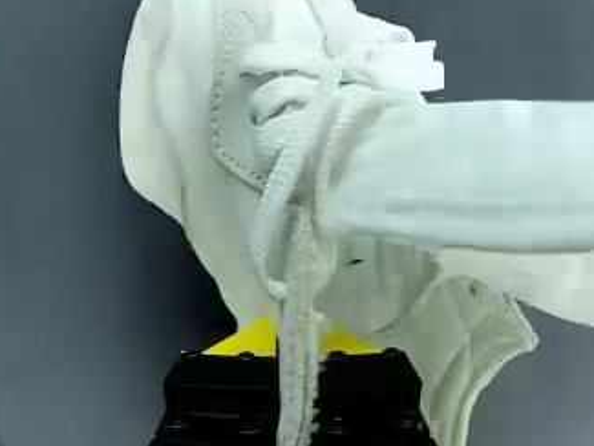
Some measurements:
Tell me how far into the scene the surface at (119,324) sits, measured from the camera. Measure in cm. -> The depth is 19.5 cm.
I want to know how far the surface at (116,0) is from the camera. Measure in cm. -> That's 17.6 cm.
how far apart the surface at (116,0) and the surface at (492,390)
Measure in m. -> That's roughly 0.348 m.
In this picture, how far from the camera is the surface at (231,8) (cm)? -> I'd estimate 10.9 cm.
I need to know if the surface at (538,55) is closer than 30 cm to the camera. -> yes
